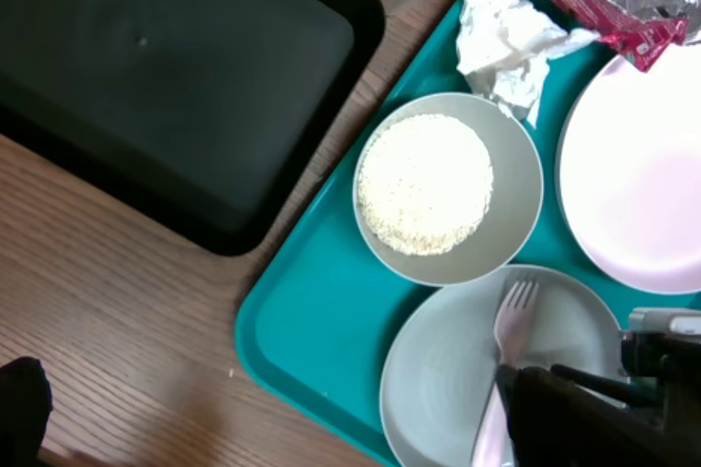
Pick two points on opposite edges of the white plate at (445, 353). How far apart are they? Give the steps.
Physical size ≈ 18.1 cm
Opposite edges: (386, 434), (590, 291)
Apparent size = √((590 − 386)² + (434 − 291)²) = 249 px
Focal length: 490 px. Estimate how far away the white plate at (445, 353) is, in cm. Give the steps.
Depth = focal length × physical size / apparent size = 490 × 18.1 / 249 = 35.6 cm
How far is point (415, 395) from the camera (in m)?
0.363
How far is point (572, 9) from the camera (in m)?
0.304
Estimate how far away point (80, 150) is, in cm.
32.9
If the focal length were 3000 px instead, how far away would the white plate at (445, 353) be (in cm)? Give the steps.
Depth = focal length × physical size / apparent size = 3000 × 18.1 / 249 = 218.1 cm
